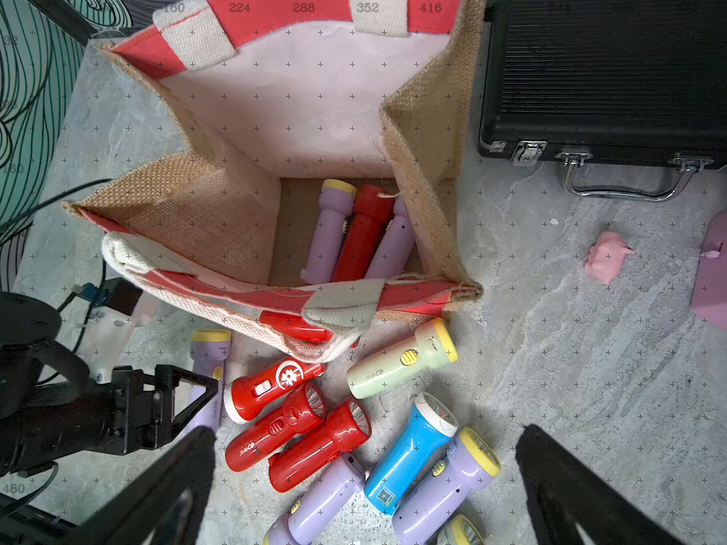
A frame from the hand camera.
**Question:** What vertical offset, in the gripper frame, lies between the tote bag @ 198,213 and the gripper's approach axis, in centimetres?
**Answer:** up 1.5 centimeters

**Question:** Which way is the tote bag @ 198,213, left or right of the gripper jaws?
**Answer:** left

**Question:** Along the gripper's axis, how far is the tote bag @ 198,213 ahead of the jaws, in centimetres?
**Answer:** 17.8 centimeters

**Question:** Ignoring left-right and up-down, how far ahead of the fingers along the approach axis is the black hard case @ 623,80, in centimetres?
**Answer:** 29.2 centimeters

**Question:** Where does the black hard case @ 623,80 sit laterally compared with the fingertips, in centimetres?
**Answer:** right 26.3 centimeters

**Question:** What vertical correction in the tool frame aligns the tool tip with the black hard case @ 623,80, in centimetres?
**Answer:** up 10.9 centimeters

